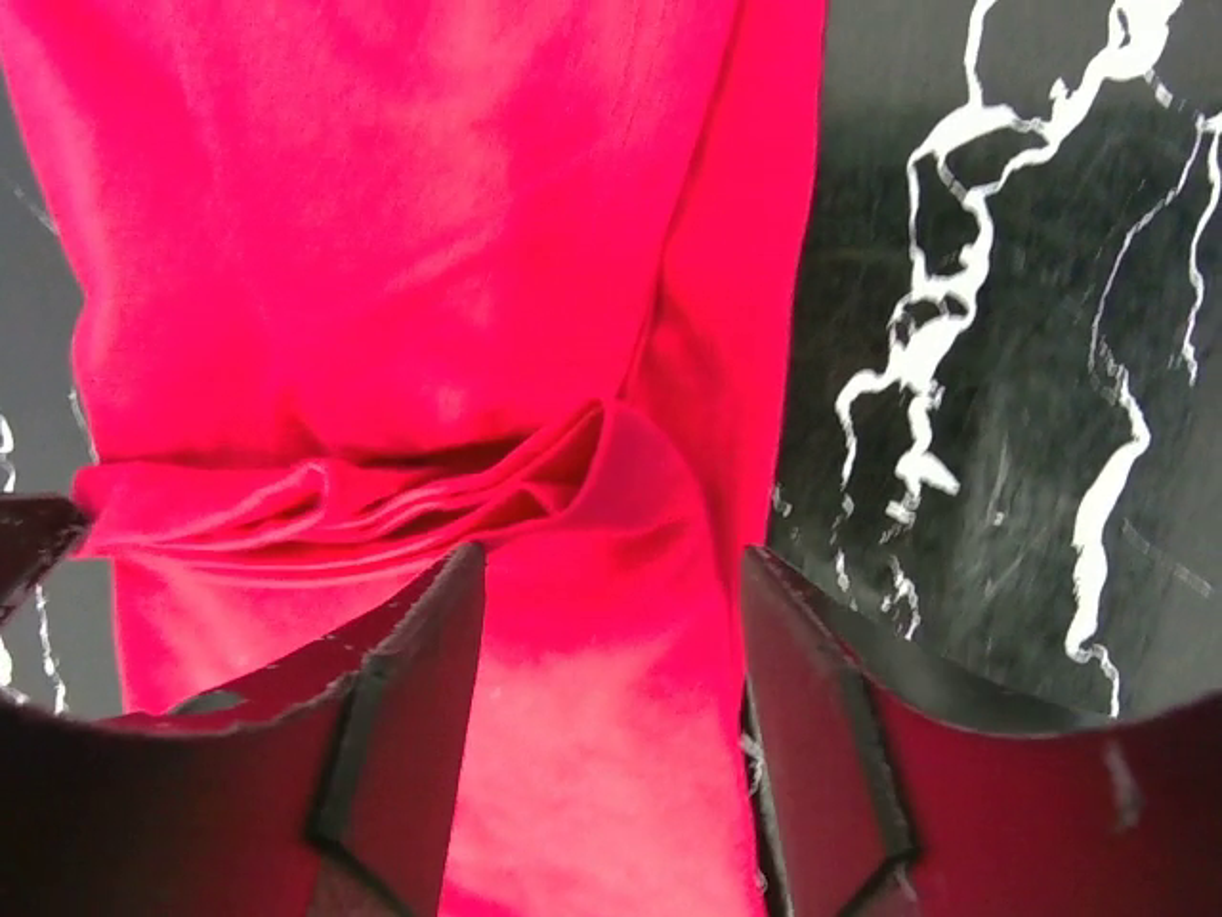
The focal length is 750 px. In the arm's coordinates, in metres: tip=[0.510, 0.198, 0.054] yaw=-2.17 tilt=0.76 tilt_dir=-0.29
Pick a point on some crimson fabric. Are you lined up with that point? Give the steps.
Crimson fabric: pixel (434, 272)
Going straight down, the gripper lands at: (634, 540)
Gap right in the image ≈ -0.048 m
Gap up in the image ≈ 0.061 m
Image right, in the arm's axes = (cos(yaw), sin(yaw)) = (cos(-2.17), sin(-2.17)) = (-0.564, -0.826)
Image up, in the arm's axes = (-sin(yaw), cos(yaw)) = (0.826, -0.564)
Move = gap right × image right + gap up × image up = -0.048 × (-0.564, -0.826) + 0.061 × (0.826, -0.564) = (0.077, 0.005) m
Goal = tip + move = (0.510, 0.198) + (0.077, 0.005) = (0.587, 0.203) m
Distance to move = √(0.077² + 0.005²) = 0.077 m
Lined up (within 0.02 m)? 0.077 ≥ 0.02, so no
